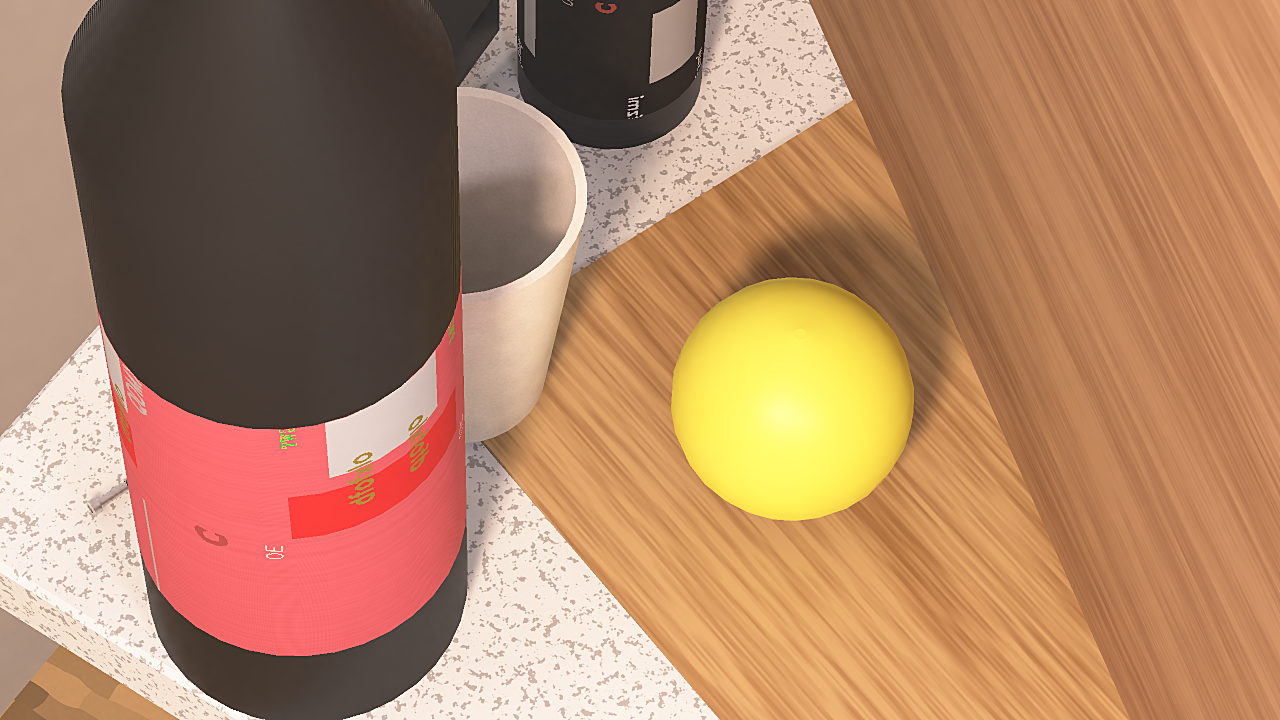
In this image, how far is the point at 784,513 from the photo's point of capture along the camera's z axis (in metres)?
1.01

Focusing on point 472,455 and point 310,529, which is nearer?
point 310,529

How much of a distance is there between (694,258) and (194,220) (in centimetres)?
30.2

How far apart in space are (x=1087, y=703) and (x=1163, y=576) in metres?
0.07

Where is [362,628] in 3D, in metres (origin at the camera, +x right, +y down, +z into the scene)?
(-0.072, 0.070, 0.967)

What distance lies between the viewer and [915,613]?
102.7 cm

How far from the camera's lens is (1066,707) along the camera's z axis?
39.88 inches

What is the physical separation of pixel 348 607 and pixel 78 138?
0.18 metres

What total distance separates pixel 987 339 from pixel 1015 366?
22mm

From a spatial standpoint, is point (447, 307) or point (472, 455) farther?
point (472, 455)

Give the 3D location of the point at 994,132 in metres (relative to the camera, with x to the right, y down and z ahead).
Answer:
(0.094, -0.061, 0.993)

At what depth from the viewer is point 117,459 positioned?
3.438 ft

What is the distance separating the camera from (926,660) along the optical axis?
1.02 meters

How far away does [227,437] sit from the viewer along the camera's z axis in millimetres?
880

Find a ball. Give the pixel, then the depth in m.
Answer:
[792,399], 0.990 m

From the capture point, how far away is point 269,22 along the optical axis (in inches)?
30.83

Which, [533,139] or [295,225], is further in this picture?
[533,139]

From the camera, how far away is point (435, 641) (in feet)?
3.30
